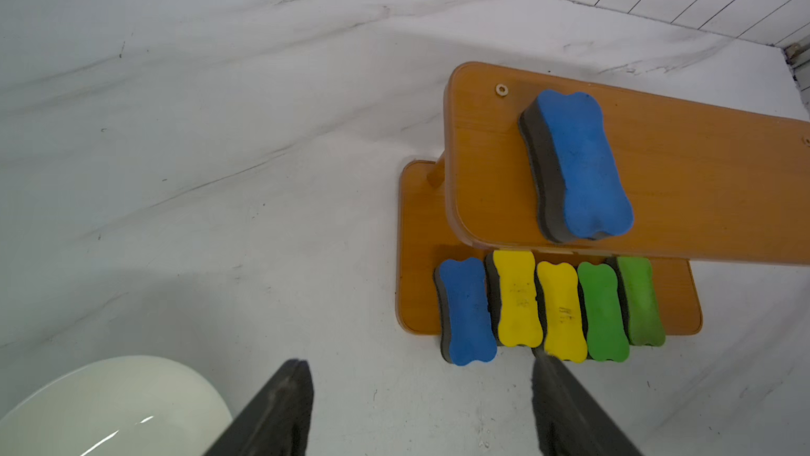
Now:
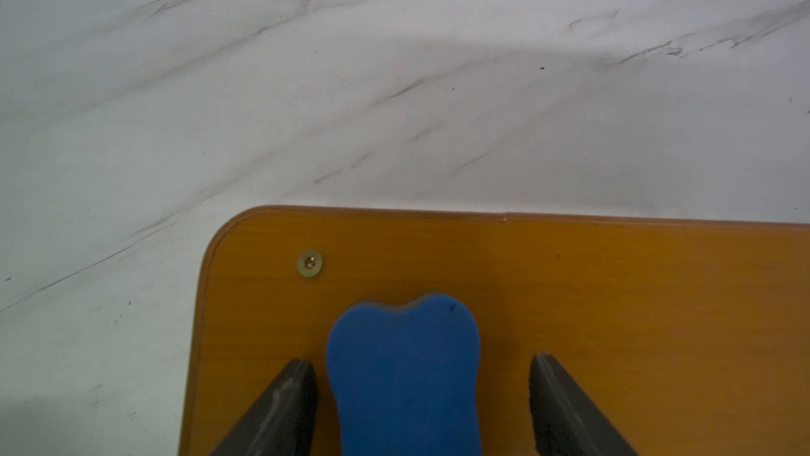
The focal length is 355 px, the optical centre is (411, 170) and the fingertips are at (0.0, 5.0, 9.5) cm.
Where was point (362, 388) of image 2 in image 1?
[557, 119]
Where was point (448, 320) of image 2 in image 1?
[586, 100]
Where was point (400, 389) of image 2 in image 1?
[572, 121]
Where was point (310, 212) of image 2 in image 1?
[498, 67]
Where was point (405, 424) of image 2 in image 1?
[577, 134]
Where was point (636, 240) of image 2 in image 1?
[651, 100]
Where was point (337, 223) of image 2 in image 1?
[512, 73]
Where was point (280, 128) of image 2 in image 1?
[374, 90]
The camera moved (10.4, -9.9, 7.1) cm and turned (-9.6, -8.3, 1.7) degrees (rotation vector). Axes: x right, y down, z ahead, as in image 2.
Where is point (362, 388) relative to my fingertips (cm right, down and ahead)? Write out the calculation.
Match in image 1: (557, 119)
Lens distortion: small
Without the rotation = (557, 119) rotated by (9.6, 8.3, -1.7) degrees = (627, 44)
Disparity in y = 44 - 388 = -344 px
Pixels from centre = 44 - 170 = -126 px
Depth = (focal length * move down - pixels from centre * move ahead) / disparity = (355 * (-9.9) - (-126) * 7.1) / (-344) = (-3514.5 - (-894.6)) / (-344) = -2619.9 / (-344) = 7.6 cm
Right of the camera ~ -1.1 cm
Down from the camera ~ 4.4 cm
From the fingertips = (right, down, depth) - fingertips = (-1.1, 4.4, 7.6) - (0.0, 5.0, 9.5) = (-1.1, -0.6, -1.9) cm
Would closing now pinch that exact spot? maybe
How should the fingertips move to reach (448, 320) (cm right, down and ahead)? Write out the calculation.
Match in image 1: (586, 100)
Lens distortion: small
Without the rotation = (586, 100) rotated by (9.6, 8.3, -1.7) degrees = (664, 19)
Disparity in y = 19 - 320 = -301 px
Pixels from centre = 19 - 170 = -151 px
Depth = (focal length * move down - pixels from centre * move ahead) / disparity = (355 * (-9.9) - (-151) * 7.1) / (-301) = (-3514.5 - (-1072.1)) / (-301) = -2442.4 / (-301) = 8.1 cm
Right of the camera ~ 0.8 cm
Down from the camera ~ 3.2 cm
From the fingertips = (right, down, depth) - fingertips = (0.8, 3.2, 8.1) - (0.0, 5.0, 9.5) = (0.8, -1.8, -1.4) cm
Would closing now pinch that exact spot? no
